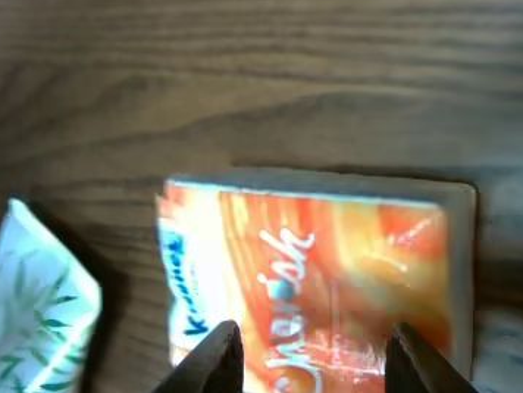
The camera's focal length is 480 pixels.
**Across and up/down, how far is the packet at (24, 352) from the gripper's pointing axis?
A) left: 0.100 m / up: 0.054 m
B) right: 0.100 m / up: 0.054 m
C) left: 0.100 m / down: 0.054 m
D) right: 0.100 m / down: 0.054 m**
C

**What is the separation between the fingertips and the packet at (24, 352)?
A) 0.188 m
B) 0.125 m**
B

